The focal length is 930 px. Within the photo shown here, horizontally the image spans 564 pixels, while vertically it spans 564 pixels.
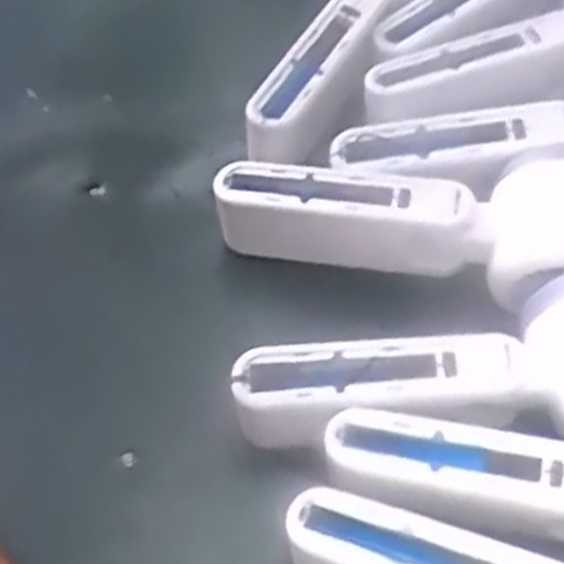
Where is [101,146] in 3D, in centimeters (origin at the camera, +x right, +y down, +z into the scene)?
(-8.4, -6.3, 42.5)

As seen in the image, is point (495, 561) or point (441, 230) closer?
point (495, 561)

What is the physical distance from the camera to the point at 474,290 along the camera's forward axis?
0.40m

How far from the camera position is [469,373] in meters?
0.33

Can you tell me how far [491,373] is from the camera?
328 mm

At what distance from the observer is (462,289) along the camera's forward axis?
1.302 feet

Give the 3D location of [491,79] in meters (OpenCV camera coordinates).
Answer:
(0.088, -0.086, 0.394)

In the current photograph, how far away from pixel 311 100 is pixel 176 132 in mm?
68

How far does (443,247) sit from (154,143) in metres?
0.14

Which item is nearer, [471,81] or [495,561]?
[495,561]

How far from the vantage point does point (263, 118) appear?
1.234ft

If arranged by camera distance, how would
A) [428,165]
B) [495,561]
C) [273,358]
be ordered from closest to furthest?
[495,561] < [273,358] < [428,165]

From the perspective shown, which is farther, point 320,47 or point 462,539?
point 320,47

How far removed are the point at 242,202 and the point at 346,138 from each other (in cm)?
5.3

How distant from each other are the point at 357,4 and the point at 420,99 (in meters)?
0.06

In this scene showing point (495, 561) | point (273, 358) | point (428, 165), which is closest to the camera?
point (495, 561)

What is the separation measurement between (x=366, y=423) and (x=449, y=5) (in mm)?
204

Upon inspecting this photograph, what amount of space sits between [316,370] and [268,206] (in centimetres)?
7.0

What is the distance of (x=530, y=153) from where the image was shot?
1.210ft

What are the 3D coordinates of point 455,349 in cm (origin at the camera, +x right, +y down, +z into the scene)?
(6.0, 2.4, 32.6)

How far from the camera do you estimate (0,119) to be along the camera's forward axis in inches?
16.63

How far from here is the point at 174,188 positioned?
0.41 m

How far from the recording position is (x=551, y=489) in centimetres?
30.4
